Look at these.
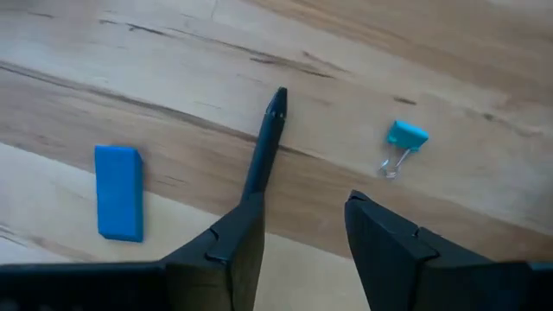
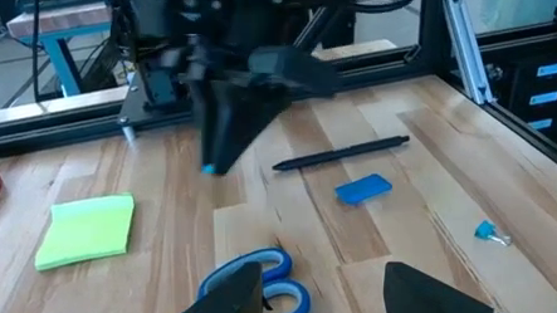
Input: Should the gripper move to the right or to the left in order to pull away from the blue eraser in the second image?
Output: Left.
